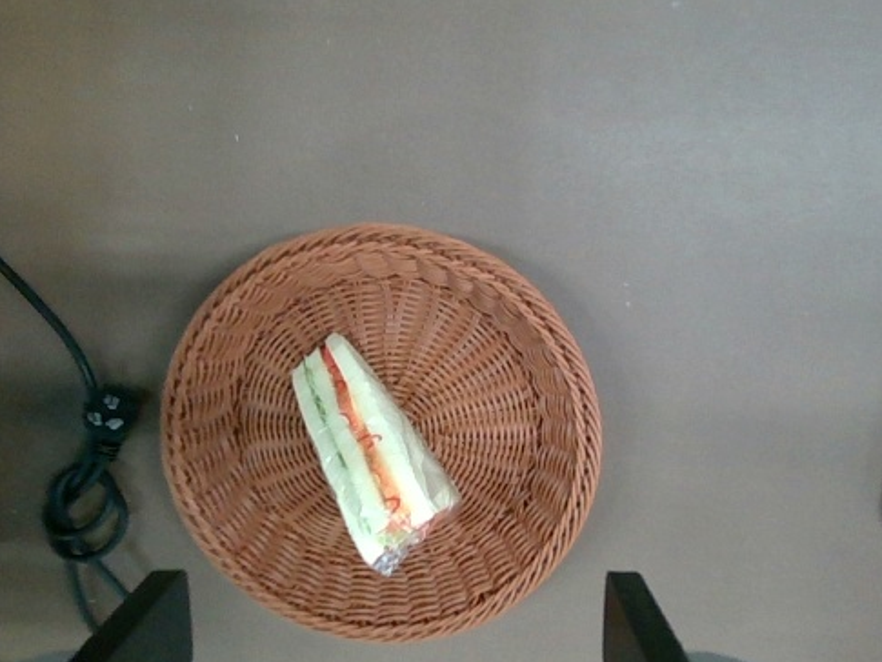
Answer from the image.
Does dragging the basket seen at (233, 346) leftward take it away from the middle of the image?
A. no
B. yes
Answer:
B
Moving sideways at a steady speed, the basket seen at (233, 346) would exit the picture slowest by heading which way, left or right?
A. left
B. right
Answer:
B
